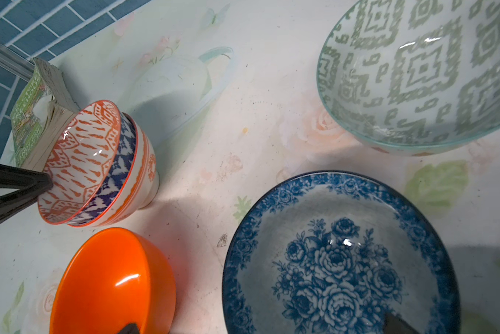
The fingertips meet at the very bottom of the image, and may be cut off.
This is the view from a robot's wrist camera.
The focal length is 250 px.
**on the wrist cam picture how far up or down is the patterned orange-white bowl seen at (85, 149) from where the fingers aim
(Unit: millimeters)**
Estimate: 3 mm up.

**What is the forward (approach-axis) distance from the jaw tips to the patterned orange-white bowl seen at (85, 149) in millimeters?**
Approx. 196 mm.

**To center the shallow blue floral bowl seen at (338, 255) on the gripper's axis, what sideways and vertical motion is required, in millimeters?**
Shift 55 mm to the right and 28 mm down.

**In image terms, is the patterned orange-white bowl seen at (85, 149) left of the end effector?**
Yep

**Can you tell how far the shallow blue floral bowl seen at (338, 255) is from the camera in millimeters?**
It's 173 mm away.

